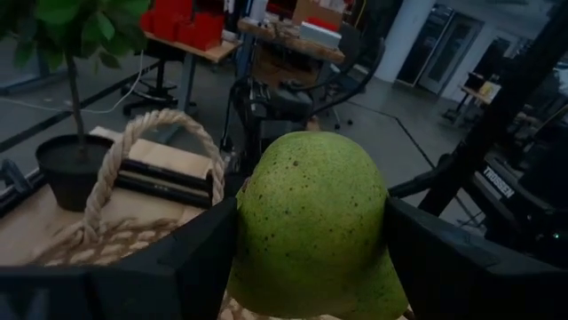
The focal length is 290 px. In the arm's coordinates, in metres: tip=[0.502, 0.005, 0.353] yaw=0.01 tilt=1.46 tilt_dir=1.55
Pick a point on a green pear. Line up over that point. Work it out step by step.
Green pear: pixel (311, 223)
Going straight down, the gripper lands at: (312, 213)
Offset right in the image ≈ -0.004 m
Offset up in the image ≈ -0.015 m
Image right, in the arm's axes = (cos(yaw), sin(yaw)) = (cos(0.01), sin(0.01)) = (1.000, 0.010)
Image up, in the arm's axes = (-sin(yaw), cos(yaw)) = (-0.010, 1.000)
Move = offset right × image right + offset up × image up = -0.004 × (1.000, 0.010) + (-0.015) × (-0.010, 1.000) = (-0.004, -0.015) m
Target = tip + move = (0.502, 0.005) + (-0.004, -0.015) = (0.498, -0.010) m
Length of the move = √((-0.004)² + (-0.015)²) = 0.016 m
Lined up before moving (within 0.02 m)? 0.016 < 0.02, so yes
